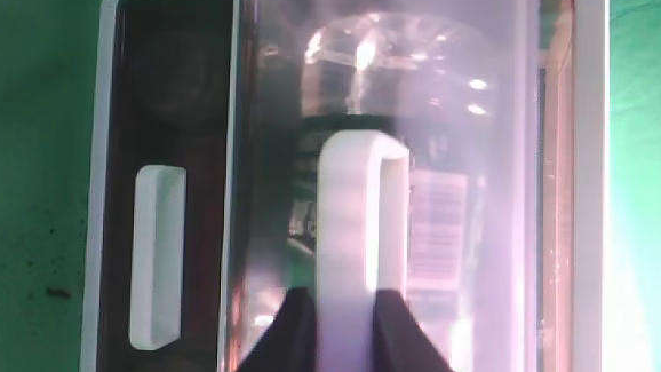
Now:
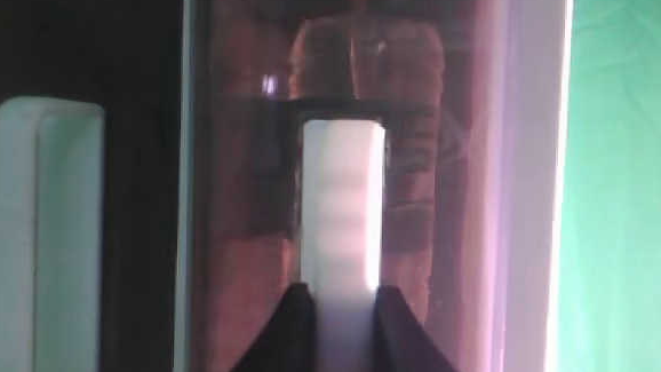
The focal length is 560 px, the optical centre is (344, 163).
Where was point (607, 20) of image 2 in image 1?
[647, 103]
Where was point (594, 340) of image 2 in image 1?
[652, 354]
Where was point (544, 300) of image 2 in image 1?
[599, 283]
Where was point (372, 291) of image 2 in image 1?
moved
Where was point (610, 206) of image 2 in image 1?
[659, 246]
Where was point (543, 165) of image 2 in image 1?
[595, 205]
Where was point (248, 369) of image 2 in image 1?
on the gripper
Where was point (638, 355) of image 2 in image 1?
out of view
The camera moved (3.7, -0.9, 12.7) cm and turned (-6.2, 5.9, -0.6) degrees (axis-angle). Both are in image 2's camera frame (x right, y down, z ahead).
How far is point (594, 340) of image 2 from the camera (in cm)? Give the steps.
In image 1: (652, 354)
Lens distortion: small
Corrected for the turn = (652, 354) rotated by (6.2, -5.9, 0.6) degrees = (571, 284)
Disparity in y = 284 - 340 = -56 px
Pixels from centre = 284 - 163 = 121 px
Depth = (focal length × move down - pixels from centre × move ahead) / disparity = (560 × (-0.9) - 121 × 12.7) / (-56) = (-504 - 1536.7) / (-56) = -2040.7 / (-56) = 36.4 cm
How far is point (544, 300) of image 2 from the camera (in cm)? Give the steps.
In image 1: (599, 283)
Lens distortion: small
Corrected for the turn = (599, 283) rotated by (6.2, -5.9, 0.6) degrees = (528, 220)
Disparity in y = 220 - 300 = -80 px
Pixels from centre = 220 - 163 = 57 px
Depth = (focal length × move down - pixels from centre × move ahead) / disparity = (560 × (-0.9) - 57 × 12.7) / (-80) = (-504 - 723.9) / (-80) = -1227.9 / (-80) = 15.3 cm
